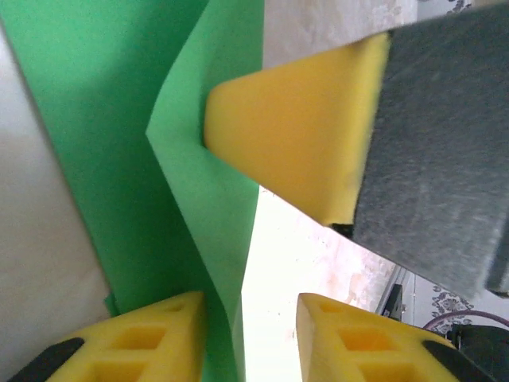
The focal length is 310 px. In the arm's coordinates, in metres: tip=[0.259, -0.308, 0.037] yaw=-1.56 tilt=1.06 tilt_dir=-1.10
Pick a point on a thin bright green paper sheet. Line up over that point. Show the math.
Thin bright green paper sheet: at (96, 59)
Going straight down, the gripper lands at: (228, 301)
Offset right in the image: about -0.035 m
Offset up in the image: about 0.067 m
Image right, in the arm's axes = (cos(yaw), sin(yaw)) = (cos(-1.56), sin(-1.56)) = (0.011, -1.000)
Image up, in the arm's axes = (-sin(yaw), cos(yaw)) = (1.000, 0.011)
Move = offset right * image right + offset up * image up = -0.035 * (0.011, -1.000) + 0.067 * (1.000, 0.011) = (0.067, 0.036) m
Target = tip + move = (0.259, -0.308) + (0.067, 0.036) = (0.326, -0.272) m
Length of the move = sqrt(0.067^2 + 0.036^2) = 0.076 m
Lined up before moving (within 0.02 m)? 0.076 >= 0.02, so no
